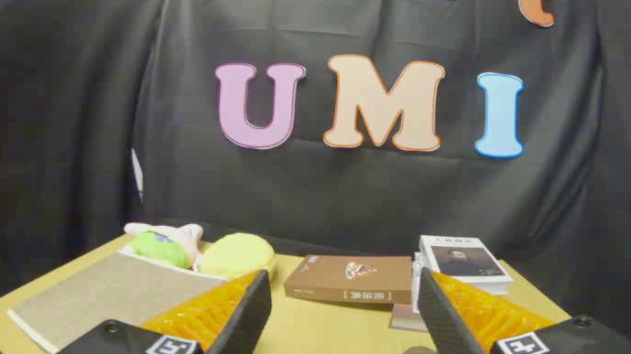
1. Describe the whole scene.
A gripper with black and orange fingers faces a light yellowish table holding a few items, including a soft toy, a round yellow object and a flat brown item. Behind the table hangs a dark curtain decorated with large colorful letters.
2. Need depth of point [549, 198] from the camera. Measure in centimetres. No need to be exact.
80 centimetres
3. Who is nearer to the camera, the table at [345, 331] or point [293, 177]?
the table at [345, 331]
4. is point [94, 162] behind the point at [350, 277] depth-wise
Write 1 for yes and 0 for no.
1
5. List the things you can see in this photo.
There is a table with a grey-beige mat, a plush toy, a round yellow item, a flat brown box-like item and a white book or box, with a dark curtain and large letters behind and gripper fingers in front.
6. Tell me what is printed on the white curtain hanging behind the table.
The curtain behind the table is black, not white, and it has large colored letters on it.
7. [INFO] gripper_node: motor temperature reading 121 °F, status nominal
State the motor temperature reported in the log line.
121 °F
